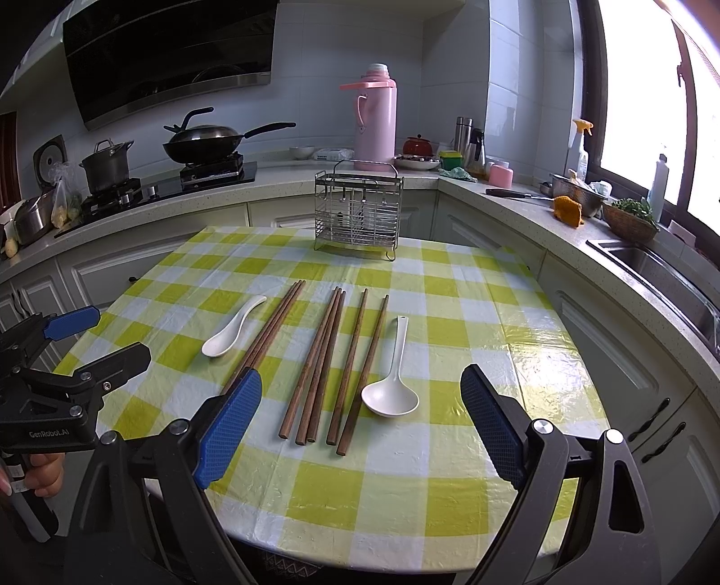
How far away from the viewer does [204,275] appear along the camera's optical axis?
18.11 inches

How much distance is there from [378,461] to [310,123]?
51.72 inches

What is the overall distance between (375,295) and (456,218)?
52.6 centimetres

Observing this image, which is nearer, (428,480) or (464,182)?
(428,480)

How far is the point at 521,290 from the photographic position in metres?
0.462

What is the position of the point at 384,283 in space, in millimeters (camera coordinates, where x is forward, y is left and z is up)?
(457, -37, 22)

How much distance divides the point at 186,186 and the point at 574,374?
1064 millimetres

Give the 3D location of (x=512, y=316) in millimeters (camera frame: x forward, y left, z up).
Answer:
(395, -239, -30)

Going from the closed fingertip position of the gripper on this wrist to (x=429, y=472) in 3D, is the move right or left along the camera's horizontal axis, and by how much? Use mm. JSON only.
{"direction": "right", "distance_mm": 59}

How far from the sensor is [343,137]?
1.174 meters

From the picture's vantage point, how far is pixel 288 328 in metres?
0.357

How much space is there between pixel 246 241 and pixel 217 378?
0.386 metres

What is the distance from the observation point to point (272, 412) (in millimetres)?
253

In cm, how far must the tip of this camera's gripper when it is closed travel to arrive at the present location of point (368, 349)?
20.6

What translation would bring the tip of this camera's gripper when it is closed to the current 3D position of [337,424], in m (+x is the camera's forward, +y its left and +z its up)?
(0.115, 0.025, -0.085)

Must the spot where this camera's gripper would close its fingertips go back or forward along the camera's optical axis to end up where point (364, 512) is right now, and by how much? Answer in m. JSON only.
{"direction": "forward", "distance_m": 0.047}

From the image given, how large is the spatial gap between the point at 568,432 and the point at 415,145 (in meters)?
1.206

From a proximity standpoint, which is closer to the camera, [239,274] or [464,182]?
[239,274]

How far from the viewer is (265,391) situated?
27.3 cm

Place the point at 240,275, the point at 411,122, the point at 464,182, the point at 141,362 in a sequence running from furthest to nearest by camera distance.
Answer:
the point at 411,122 → the point at 464,182 → the point at 240,275 → the point at 141,362

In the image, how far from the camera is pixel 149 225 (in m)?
0.593

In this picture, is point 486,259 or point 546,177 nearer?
point 486,259

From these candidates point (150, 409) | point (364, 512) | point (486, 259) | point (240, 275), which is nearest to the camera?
point (364, 512)

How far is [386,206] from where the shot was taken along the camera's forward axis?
0.461 meters

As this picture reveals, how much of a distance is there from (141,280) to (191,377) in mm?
334

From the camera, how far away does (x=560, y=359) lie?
0.316 meters

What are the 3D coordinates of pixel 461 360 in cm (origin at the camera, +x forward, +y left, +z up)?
(32.1, -12.3, -7.8)
